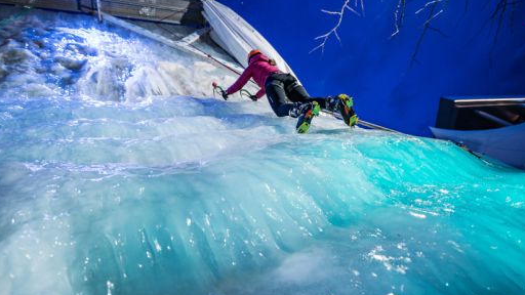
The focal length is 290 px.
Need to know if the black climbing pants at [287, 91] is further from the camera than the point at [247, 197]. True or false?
true
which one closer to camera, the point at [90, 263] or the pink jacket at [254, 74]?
the point at [90, 263]
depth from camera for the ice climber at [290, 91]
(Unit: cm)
365 centimetres
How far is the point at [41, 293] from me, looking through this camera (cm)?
142 centimetres
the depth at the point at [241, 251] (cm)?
173 centimetres
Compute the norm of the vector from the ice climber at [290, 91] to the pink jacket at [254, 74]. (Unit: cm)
62 centimetres
